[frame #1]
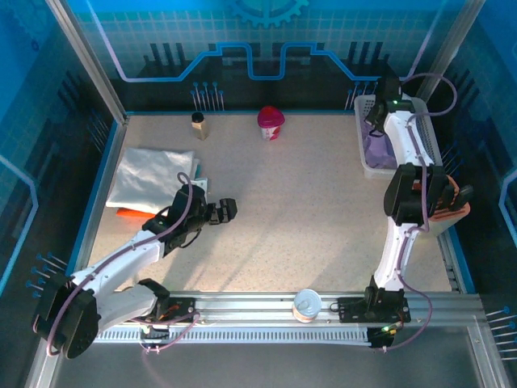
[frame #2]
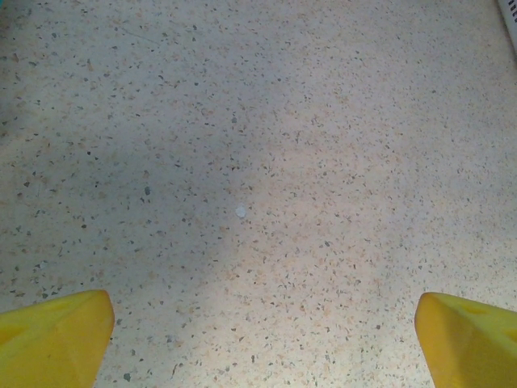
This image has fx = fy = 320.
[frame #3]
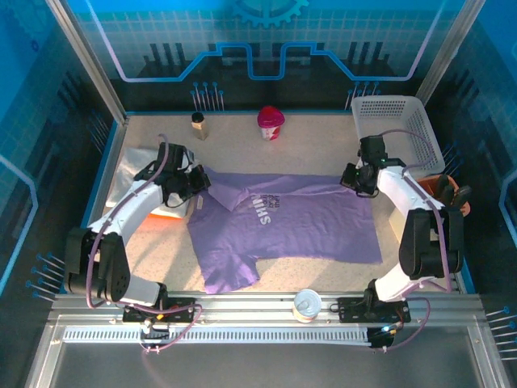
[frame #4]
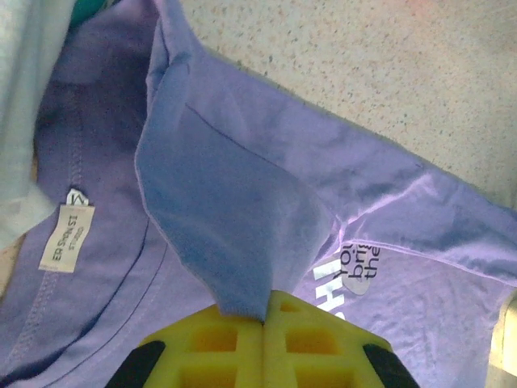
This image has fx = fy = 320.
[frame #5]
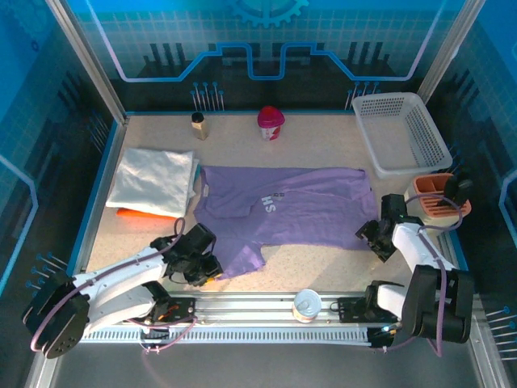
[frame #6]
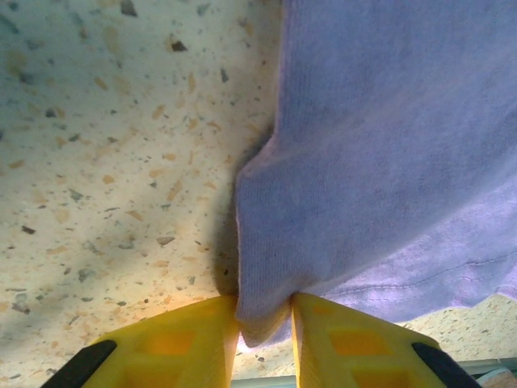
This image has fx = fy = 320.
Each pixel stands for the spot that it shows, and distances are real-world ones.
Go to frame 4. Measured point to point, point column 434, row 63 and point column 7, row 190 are 0.390m apart.
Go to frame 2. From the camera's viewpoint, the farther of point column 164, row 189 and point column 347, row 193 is point column 347, row 193.
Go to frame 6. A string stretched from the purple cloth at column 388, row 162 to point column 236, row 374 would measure 0.092m.
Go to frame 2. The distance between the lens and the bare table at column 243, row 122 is 0.242m.
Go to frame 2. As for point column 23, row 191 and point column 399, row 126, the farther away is point column 399, row 126.
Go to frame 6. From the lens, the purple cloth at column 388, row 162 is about 0.079m away.
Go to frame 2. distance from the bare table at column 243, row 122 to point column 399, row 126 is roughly 0.170m
